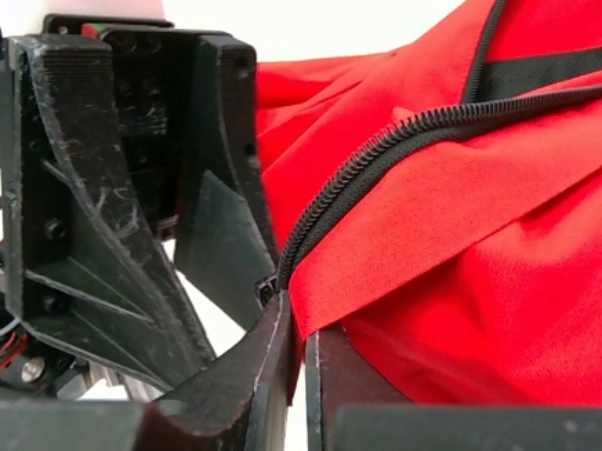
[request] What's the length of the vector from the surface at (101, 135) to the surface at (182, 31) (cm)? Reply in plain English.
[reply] Around 5.6 cm, point to point.
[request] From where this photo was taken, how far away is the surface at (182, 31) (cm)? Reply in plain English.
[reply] Maybe 19.7 cm.
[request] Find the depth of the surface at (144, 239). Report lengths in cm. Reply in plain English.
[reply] That's 17.0 cm.
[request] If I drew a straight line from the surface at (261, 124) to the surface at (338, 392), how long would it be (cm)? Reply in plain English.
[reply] It comes to 32.4 cm.
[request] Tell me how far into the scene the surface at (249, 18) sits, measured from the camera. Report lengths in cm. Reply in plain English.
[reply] The depth is 61.8 cm.
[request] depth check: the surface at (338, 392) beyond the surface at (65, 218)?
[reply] Nope
